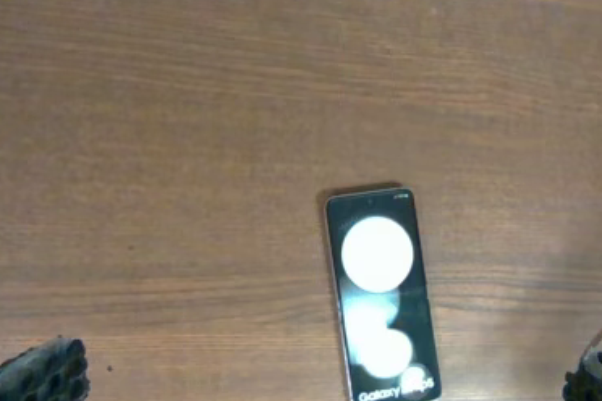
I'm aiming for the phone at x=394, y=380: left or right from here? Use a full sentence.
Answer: Relative to the end effector, the phone at x=394, y=380 falls on the right.
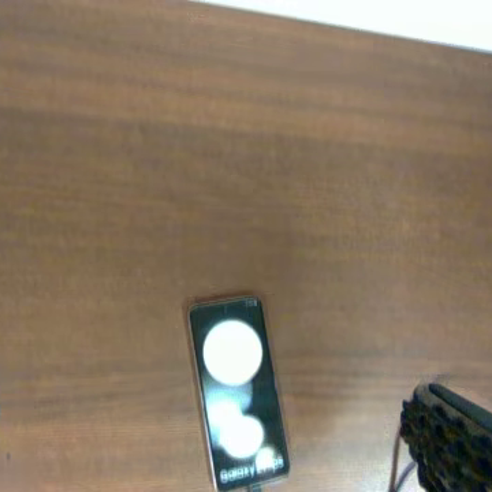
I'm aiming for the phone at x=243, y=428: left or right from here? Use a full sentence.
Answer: Relative to the end effector, the phone at x=243, y=428 falls on the right.
